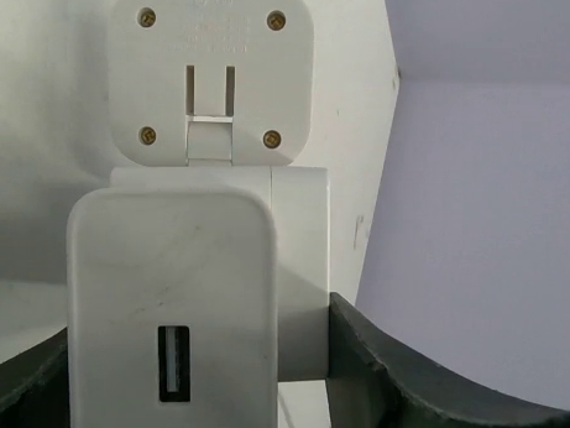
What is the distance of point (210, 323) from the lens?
0.082m

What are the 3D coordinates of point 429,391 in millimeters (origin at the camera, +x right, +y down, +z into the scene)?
(23, 29, 79)

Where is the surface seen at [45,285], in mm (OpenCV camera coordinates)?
(-85, 25, 164)

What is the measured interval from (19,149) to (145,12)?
0.192 feet

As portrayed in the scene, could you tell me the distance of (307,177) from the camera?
0.433ft

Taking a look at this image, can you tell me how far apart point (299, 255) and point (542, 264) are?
2.241ft

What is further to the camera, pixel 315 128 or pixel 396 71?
pixel 396 71

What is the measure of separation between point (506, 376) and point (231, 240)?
71.2 centimetres

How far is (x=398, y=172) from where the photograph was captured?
0.800 meters

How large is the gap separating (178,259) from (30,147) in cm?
9.9

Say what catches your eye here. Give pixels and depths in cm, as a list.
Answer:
- square white plate [212,78]: 13.9 cm
- socket [174,356]: 8.1 cm

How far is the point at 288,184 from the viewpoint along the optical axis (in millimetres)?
131

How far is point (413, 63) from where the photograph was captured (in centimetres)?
77.8

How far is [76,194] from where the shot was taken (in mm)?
172

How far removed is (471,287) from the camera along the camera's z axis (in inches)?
28.54

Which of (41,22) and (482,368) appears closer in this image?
(41,22)

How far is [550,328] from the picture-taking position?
68.2cm

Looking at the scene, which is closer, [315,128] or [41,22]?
[41,22]
